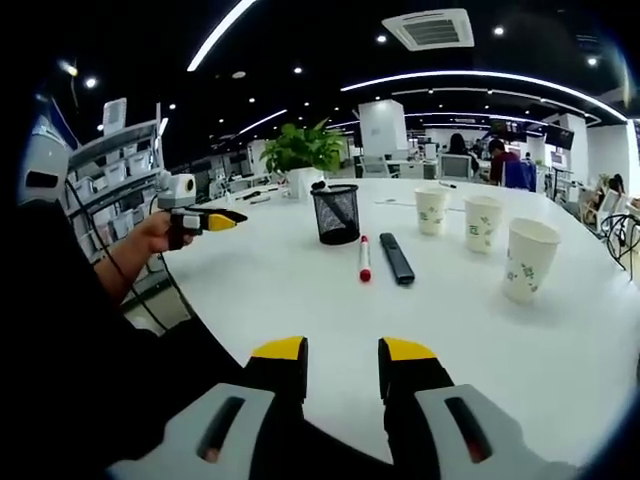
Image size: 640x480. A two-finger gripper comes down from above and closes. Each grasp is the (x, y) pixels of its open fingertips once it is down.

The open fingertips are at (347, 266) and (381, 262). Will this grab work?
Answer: Yes

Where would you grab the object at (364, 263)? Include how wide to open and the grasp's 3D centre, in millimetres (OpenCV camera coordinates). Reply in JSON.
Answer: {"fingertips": [[353, 258], [376, 257]], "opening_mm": 35, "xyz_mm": [43, 20, 321]}

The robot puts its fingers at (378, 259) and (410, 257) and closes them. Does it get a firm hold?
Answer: Yes

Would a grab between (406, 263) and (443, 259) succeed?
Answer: No

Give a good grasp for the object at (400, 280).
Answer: [[379, 258], [407, 255]]

